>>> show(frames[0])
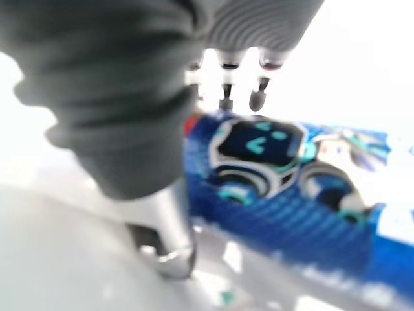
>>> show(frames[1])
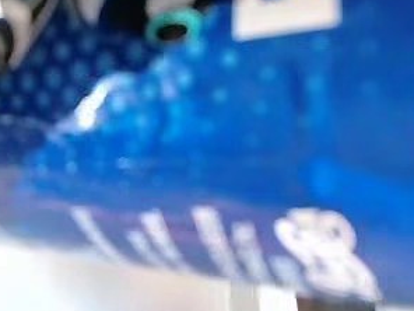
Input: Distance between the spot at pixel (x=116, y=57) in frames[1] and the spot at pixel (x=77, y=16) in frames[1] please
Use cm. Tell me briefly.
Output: Close to 1.0 cm.
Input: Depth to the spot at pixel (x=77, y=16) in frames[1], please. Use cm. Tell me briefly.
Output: 7.1 cm from the camera.
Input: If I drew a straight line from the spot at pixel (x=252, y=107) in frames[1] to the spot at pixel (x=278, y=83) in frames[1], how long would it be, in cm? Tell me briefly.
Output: approx 0.5 cm
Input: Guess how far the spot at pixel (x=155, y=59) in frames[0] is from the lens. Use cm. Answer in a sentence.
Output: The camera is 5.0 cm from the spot at pixel (x=155, y=59) in frames[0].
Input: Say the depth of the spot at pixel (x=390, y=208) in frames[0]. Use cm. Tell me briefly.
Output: 7.1 cm from the camera.
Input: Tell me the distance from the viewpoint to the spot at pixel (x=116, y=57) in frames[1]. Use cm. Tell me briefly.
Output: Estimated at 7.4 cm.
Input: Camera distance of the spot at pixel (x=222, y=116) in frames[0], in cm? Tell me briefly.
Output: Looks like 10.8 cm.
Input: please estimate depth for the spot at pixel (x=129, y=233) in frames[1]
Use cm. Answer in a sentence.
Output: I'd say 8.0 cm.
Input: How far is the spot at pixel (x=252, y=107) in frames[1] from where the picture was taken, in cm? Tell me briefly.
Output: 6.9 cm, roughly.
